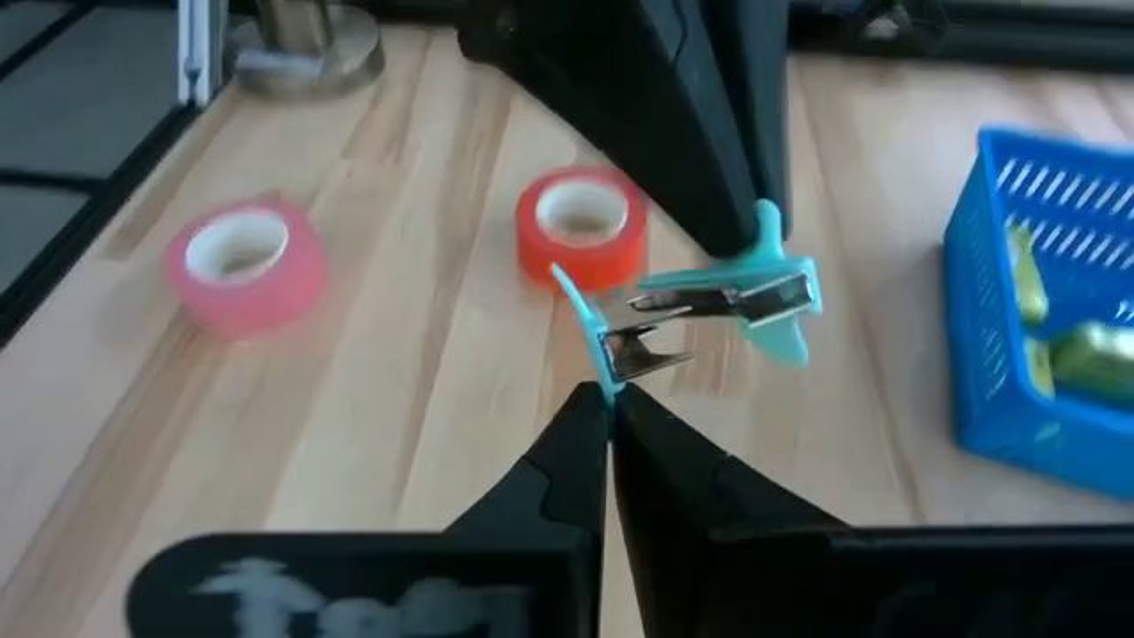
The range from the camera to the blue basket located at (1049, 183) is 26.5 centimetres.
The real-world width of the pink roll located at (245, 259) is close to 6.0 centimetres.
